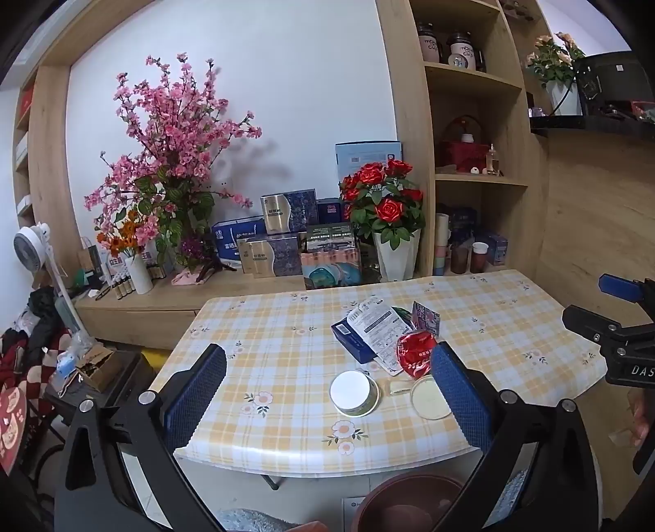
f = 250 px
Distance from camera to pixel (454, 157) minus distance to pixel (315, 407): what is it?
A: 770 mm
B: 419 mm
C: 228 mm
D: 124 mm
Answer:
B
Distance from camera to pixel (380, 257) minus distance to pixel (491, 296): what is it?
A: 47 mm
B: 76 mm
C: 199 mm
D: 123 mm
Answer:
C
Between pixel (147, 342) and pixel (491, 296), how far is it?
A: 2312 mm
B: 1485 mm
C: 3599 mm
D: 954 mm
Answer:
B
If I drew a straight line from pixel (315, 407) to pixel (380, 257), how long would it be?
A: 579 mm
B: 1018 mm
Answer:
A
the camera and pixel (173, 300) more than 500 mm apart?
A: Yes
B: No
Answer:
A
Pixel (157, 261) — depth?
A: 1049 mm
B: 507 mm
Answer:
A
